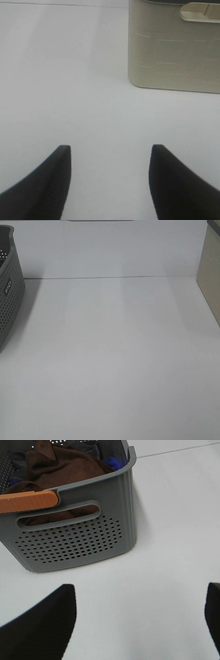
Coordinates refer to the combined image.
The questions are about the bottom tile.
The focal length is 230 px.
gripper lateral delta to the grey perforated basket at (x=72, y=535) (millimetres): left by 107
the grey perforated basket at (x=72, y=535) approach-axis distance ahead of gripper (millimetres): 246
